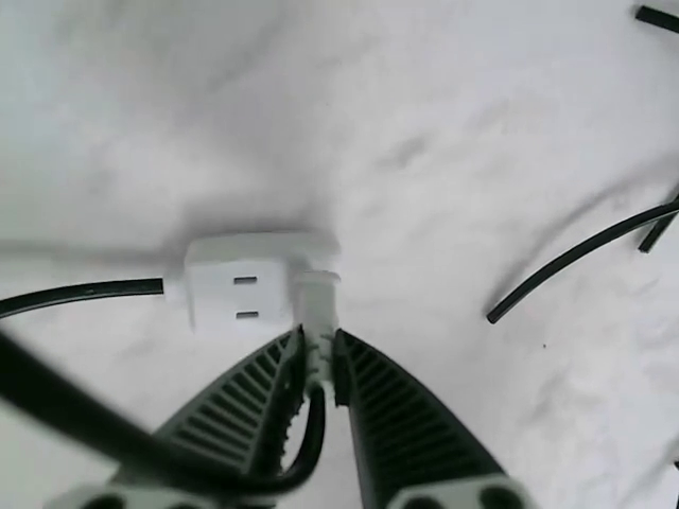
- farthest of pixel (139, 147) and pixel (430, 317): pixel (430, 317)
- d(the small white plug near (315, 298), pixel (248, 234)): 3.6 centimeters
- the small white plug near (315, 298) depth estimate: 13.8 centimeters
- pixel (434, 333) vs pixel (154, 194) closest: pixel (154, 194)
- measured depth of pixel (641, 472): 24.3 centimeters
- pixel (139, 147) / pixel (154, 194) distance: 1.5 centimeters
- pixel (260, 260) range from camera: 15.8 centimeters
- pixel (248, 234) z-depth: 15.9 centimeters
